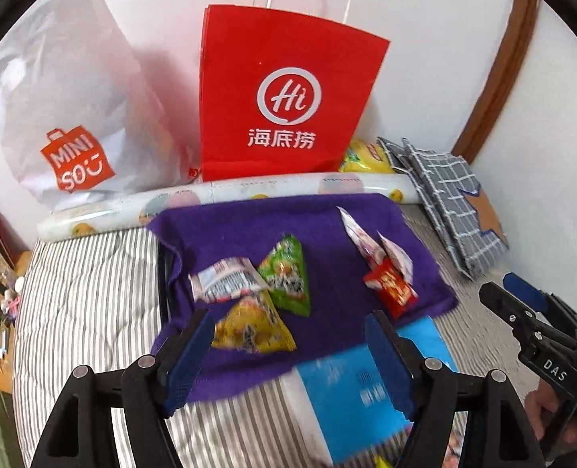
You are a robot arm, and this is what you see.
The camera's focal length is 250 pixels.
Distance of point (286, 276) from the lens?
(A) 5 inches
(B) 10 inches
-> B
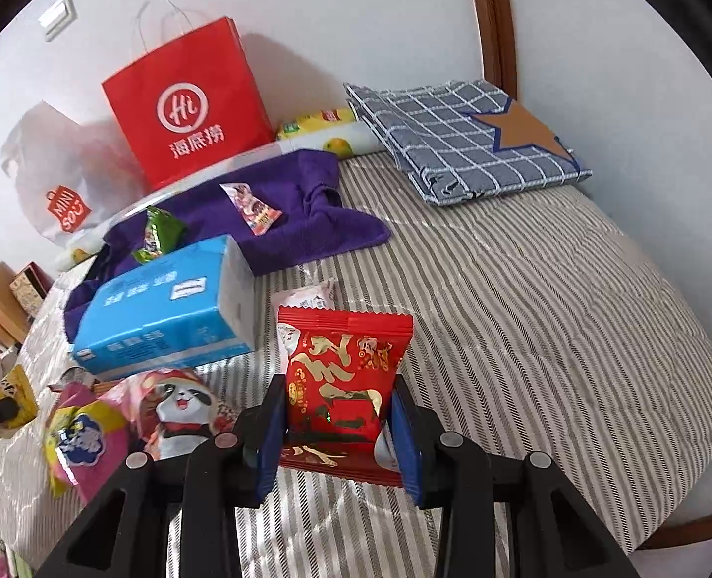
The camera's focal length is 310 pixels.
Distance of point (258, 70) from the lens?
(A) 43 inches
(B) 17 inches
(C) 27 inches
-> B
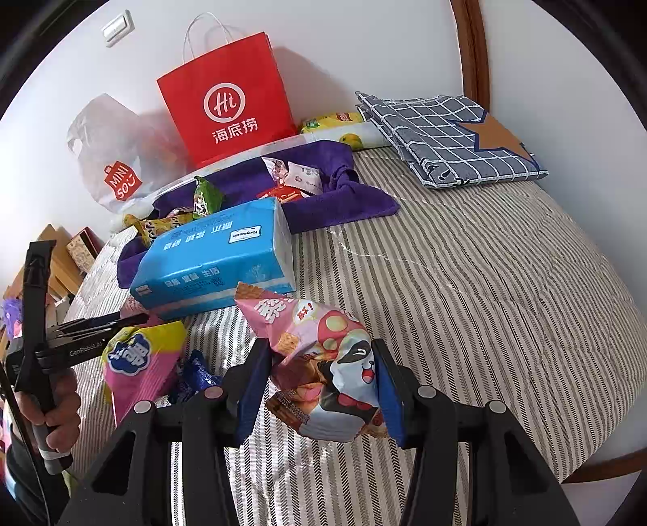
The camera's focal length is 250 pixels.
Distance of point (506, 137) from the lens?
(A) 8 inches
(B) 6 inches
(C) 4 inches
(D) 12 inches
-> D
